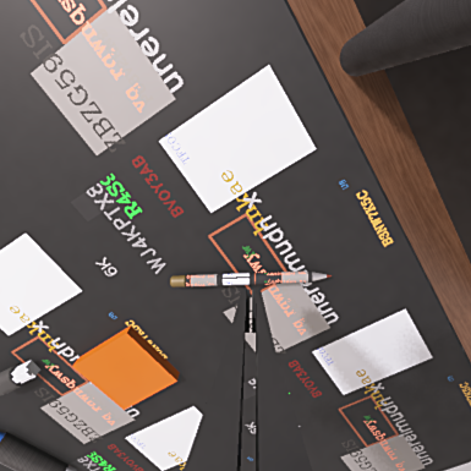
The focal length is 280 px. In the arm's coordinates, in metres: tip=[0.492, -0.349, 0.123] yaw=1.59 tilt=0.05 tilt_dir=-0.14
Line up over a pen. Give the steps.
Pen: at (246, 279)
Going straight down, the gripper lands at: (252, 243)
Error right in the picture ≈ -0.004 m
Error up in the picture ≈ -0.024 m
Picture right, in the arm's axes = (cos(yaw), sin(yaw)) = (cos(1.59), sin(1.59)) = (-0.019, 1.000)
Picture up, in the arm's axes = (-sin(yaw), cos(yaw)) = (-1.000, -0.019)
Move = error right × picture right + error up × picture up = -0.004 × (-0.019, 1.000) + (-0.024) × (-1.000, -0.019) = (0.024, -0.004) m
Target = tip + move = (0.492, -0.349) + (0.024, -0.004) = (0.516, -0.353) m
Distance to move = √(0.024² + (-0.004)²) = 0.024 m
Lined up already (within 0.02 m)? 0.024 ≥ 0.02, so no
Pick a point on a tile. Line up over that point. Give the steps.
Tile: at (126, 368)
Going straight down, the gripper lands at: (252, 243)
Error right in the picture ≈ -0.098 m
Error up in the picture ≈ -0.108 m
Picture right, in the arm's axes = (cos(yaw), sin(yaw)) = (cos(1.59), sin(1.59)) = (-0.019, 1.000)
Picture up, in the arm's axes = (-sin(yaw), cos(yaw)) = (-1.000, -0.019)
Move = error right × picture right + error up × picture up = -0.098 × (-0.019, 1.000) + (-0.108) × (-1.000, -0.019) = (0.110, -0.096) m
Target = tip + move = (0.492, -0.349) + (0.110, -0.096) = (0.602, -0.445) m
Distance to move = √(0.110² + (-0.096)²) = 0.146 m
Lined up already (within 0.02 m)? 0.146 ≥ 0.02, so no
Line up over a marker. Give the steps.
Marker: at (22, 456)
Going straight down, the gripper lands at: (252, 243)
Error right in the picture ≈ -0.202 m
Error up in the picture ≈ -0.210 m
Picture right, in the arm's axes = (cos(yaw), sin(yaw)) = (cos(1.59), sin(1.59)) = (-0.019, 1.000)
Picture up, in the arm's axes = (-sin(yaw), cos(yaw)) = (-1.000, -0.019)
Move = error right × picture right + error up × picture up = -0.202 × (-0.019, 1.000) + (-0.210) × (-1.000, -0.019) = (0.214, -0.198) m
Target = tip + move = (0.492, -0.349) + (0.214, -0.198) = (0.706, -0.547) m
Distance to move = √(0.214² + (-0.198)²) = 0.292 m
Lined up already (within 0.02 m)? 0.292 ≥ 0.02, so no
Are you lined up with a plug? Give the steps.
Plug: at (11, 378)
Going straight down, the gripper lands at: (252, 243)
Error right in the picture ≈ -0.188 m
Error up in the picture ≈ -0.116 m
Picture right, in the arm's axes = (cos(yaw), sin(yaw)) = (cos(1.59), sin(1.59)) = (-0.019, 1.000)
Picture up, in the arm's axes = (-sin(yaw), cos(yaw)) = (-1.000, -0.019)
Move = error right × picture right + error up × picture up = -0.188 × (-0.019, 1.000) + (-0.116) × (-1.000, -0.019) = (0.120, -0.186) m
Target = tip + move = (0.492, -0.349) + (0.120, -0.186) = (0.612, -0.535) m
Distance to move = √(0.120² + (-0.186)²) = 0.221 m
Lined up (within 0.02 m)? 0.221 ≥ 0.02, so no
